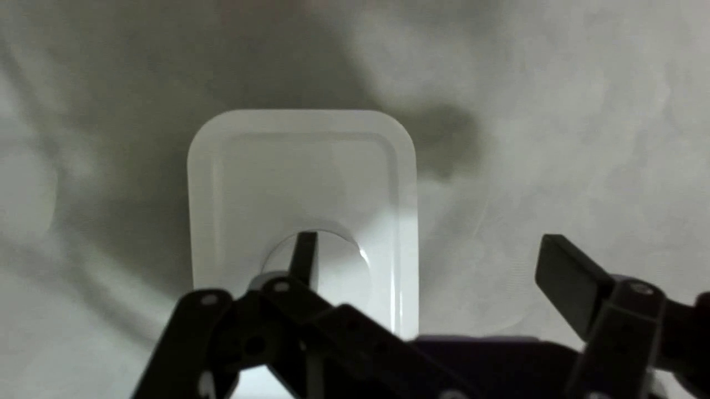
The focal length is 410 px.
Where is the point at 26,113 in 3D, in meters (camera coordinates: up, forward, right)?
(0.039, 0.180, -0.145)

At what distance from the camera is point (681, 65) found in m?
0.285

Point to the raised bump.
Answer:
(346, 266)

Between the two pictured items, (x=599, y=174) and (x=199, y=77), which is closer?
(x=199, y=77)

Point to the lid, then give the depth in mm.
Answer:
(302, 180), 188 mm

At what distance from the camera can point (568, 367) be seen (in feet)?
0.286

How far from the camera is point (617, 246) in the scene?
0.284 metres

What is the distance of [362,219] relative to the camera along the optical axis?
19.5cm

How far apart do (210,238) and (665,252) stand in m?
0.315

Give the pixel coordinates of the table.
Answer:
(510, 139)

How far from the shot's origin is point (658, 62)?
278 millimetres

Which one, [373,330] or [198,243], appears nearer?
[373,330]

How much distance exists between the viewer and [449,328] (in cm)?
25.2

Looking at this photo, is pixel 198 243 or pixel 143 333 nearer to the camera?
pixel 198 243

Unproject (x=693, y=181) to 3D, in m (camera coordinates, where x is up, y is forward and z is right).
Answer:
(0.015, 0.299, 0.247)

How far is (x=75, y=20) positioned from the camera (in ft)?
0.594

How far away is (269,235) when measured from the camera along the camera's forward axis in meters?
0.187

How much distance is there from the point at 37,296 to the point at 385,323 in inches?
6.41

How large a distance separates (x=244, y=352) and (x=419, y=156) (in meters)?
0.155

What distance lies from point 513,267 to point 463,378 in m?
0.197
